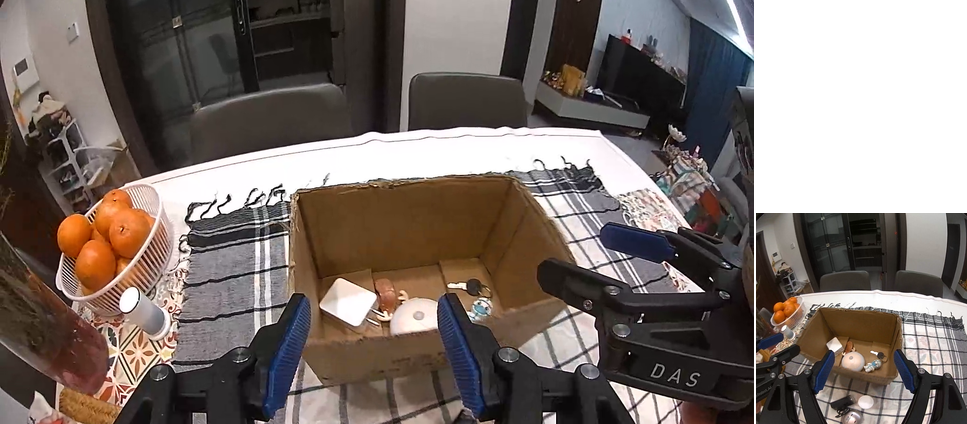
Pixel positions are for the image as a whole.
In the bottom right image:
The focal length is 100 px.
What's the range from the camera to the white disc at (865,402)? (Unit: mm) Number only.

184

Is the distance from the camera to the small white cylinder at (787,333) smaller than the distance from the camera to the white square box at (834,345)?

no

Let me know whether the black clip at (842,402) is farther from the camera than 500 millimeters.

no

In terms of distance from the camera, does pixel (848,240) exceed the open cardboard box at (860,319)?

yes

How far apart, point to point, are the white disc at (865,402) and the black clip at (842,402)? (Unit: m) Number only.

0.064

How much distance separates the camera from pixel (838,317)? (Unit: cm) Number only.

28.8

